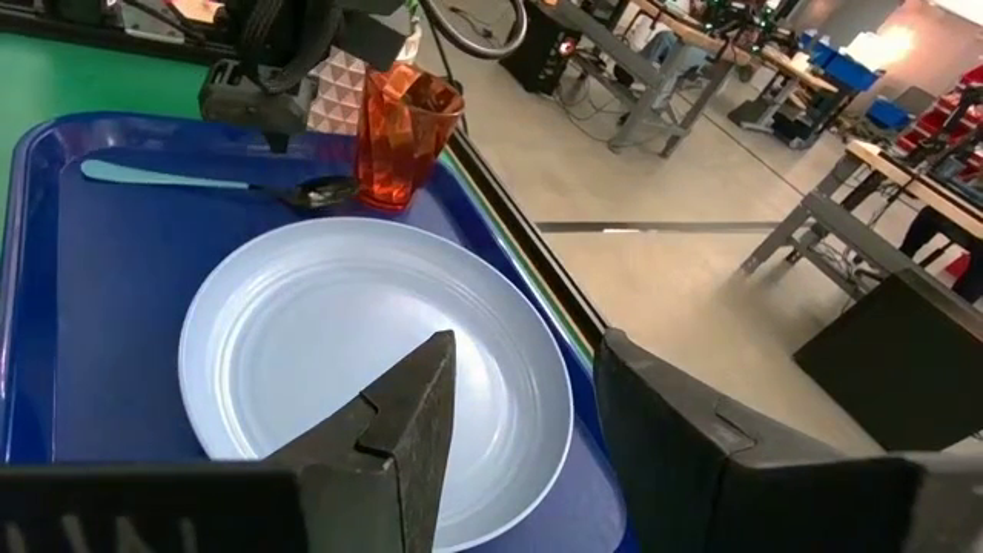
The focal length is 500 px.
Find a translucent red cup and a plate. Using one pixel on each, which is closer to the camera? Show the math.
Translucent red cup: at (410, 102), depth ~ 45.7 cm
Plate: at (329, 297), depth ~ 36.5 cm
Compare the depths: 36.5 < 45.7
Answer: plate
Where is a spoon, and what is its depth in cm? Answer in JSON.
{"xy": [318, 192], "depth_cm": 43.6}
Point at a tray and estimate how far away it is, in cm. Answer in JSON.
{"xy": [114, 248], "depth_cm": 32.9}
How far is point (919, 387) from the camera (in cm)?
190.6
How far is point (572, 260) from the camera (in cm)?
212.4
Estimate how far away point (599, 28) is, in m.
3.28
